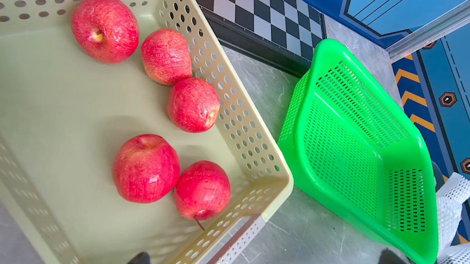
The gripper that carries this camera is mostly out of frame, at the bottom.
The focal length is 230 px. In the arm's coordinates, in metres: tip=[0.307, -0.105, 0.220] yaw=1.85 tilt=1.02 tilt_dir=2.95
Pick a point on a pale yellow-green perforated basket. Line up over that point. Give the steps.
Pale yellow-green perforated basket: at (32, 79)
Going straight down, the gripper lands at: (152, 246)
Offset right in the image ≈ -0.134 m
Offset up in the image ≈ 0.141 m
Image right, in the arm's axes = (cos(yaw), sin(yaw)) = (cos(1.85), sin(1.85)) = (-0.276, 0.961)
Image up, in the arm's axes = (-sin(yaw), cos(yaw)) = (-0.961, -0.276)
Move = offset right × image right + offset up × image up = -0.134 × (-0.276, 0.961) + 0.141 × (-0.961, -0.276) = (-0.099, -0.168) m
Goal = tip + move = (0.307, -0.105) + (-0.099, -0.168) = (0.208, -0.273) m
Length of the move = √((-0.099)² + (-0.168)²) = 0.195 m
Already lined up (within 0.02 m)? 0.195 ≥ 0.02, so no
